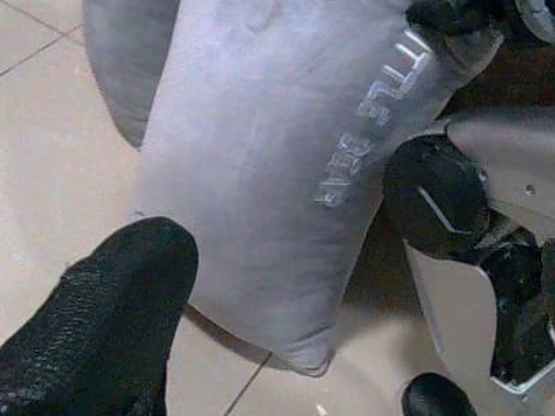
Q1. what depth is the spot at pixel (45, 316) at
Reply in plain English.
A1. The spot at pixel (45, 316) lies at roughly 69 millimetres from the camera.

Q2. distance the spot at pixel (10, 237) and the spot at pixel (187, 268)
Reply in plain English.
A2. The segment joining the spot at pixel (10, 237) and the spot at pixel (187, 268) has a length of 644 millimetres.

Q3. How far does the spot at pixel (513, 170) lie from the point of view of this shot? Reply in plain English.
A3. In camera coordinates, the spot at pixel (513, 170) has a depth of 317 millimetres.

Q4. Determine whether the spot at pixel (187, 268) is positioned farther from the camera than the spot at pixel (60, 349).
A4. yes

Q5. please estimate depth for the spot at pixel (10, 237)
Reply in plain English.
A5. Along the camera's viewing axis, the spot at pixel (10, 237) is 674 millimetres out.

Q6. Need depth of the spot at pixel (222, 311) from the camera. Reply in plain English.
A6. The z-distance from the camera to the spot at pixel (222, 311) is 581 millimetres.

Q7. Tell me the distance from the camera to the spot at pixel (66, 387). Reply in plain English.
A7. From the lens, the spot at pixel (66, 387) is about 64 millimetres away.

